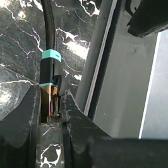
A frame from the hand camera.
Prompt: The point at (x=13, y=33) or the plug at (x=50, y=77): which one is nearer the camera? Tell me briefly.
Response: the plug at (x=50, y=77)

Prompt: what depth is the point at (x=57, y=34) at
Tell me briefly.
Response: About 12.2 inches.

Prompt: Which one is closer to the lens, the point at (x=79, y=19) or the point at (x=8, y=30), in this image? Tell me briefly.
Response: The point at (x=8, y=30) is closer to the camera.

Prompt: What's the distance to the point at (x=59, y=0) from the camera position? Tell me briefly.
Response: The point at (x=59, y=0) sits about 12.3 inches away.

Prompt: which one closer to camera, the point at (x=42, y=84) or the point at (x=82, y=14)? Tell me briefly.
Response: The point at (x=42, y=84) is closer.

